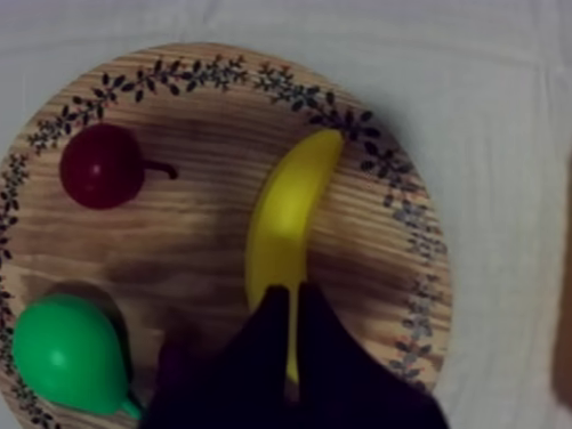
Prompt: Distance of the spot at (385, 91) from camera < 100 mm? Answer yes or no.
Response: no

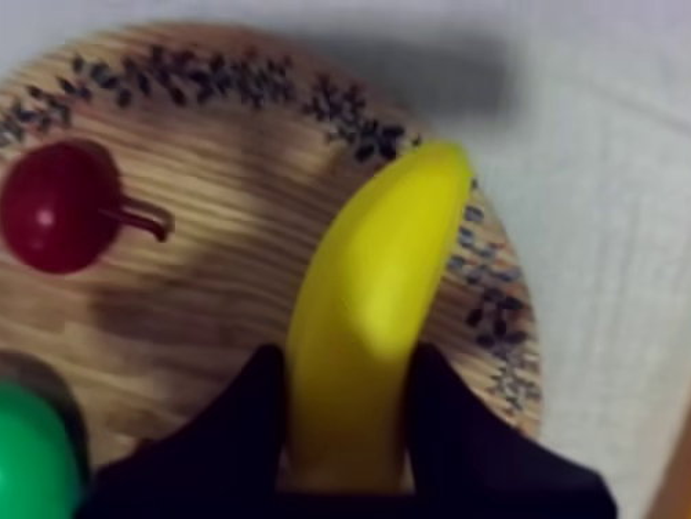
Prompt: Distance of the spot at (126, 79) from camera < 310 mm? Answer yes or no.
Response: yes

